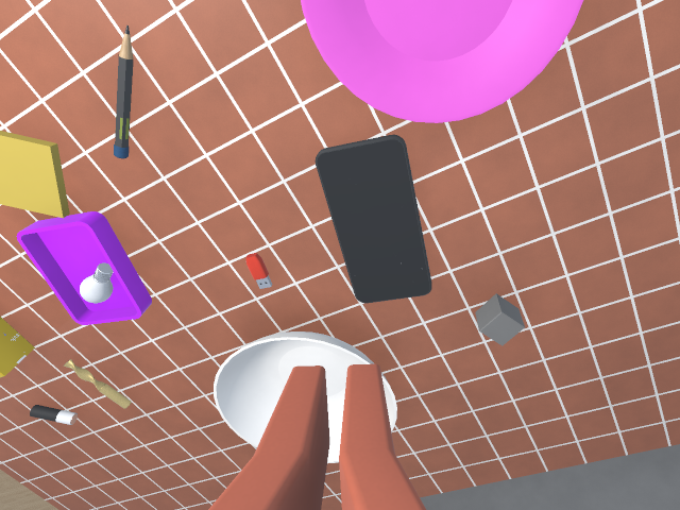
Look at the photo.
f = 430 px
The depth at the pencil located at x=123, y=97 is 34 cm.
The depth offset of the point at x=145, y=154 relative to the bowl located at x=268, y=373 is -11 cm.
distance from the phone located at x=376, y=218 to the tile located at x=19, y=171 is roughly 31 cm
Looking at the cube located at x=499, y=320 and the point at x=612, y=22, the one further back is the cube located at x=499, y=320.
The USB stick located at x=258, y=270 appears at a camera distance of 41 cm.
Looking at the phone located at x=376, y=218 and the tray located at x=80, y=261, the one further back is the tray.
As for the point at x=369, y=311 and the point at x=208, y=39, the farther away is the point at x=369, y=311.
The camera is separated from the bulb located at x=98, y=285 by 42 cm.
